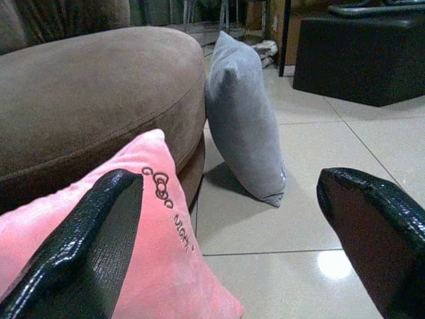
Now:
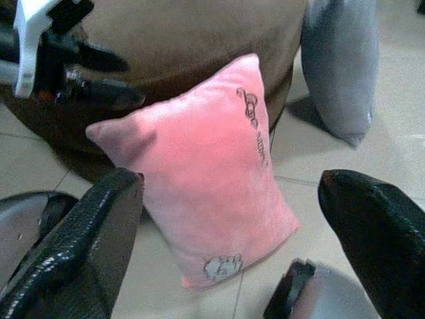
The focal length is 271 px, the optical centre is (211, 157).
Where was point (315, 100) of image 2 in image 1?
[231, 167]
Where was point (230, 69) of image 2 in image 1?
[132, 148]
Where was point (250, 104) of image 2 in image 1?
[160, 183]
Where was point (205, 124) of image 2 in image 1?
hidden
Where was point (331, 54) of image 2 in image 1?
[235, 122]
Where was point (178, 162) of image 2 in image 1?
hidden
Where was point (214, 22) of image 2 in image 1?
[109, 100]
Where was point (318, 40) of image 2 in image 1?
[221, 111]
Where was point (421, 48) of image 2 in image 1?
[305, 113]
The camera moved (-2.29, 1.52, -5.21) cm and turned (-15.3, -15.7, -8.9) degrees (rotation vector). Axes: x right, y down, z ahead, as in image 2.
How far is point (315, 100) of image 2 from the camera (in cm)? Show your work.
Match in image 1: (231, 167)
Lens distortion: small
Corrected for the turn = (231, 167) rotated by (15.3, 15.7, 8.9) degrees = (315, 101)
Parallax in y = 101 - 100 = 1 px, too small to triangulate
Depth by eye ≈ 67.1 cm
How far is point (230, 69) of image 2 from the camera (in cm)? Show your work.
Match in image 1: (132, 148)
Lens distortion: small
Corrected for the turn = (132, 148) rotated by (15.3, 15.7, 8.9) degrees = (215, 68)
Parallax in x = 215 - 230 = -15 px
Pixels from centre = 215 - 211 = 4 px
Depth = (focal length · move right - pixels from centre · move ahead) / parallax = (271 · (-2.29) - 4 · (-5.21)) / (-15) = (-620.59 - (-20.84)) / (-15) = -599.75 / (-15) = 40.0 cm
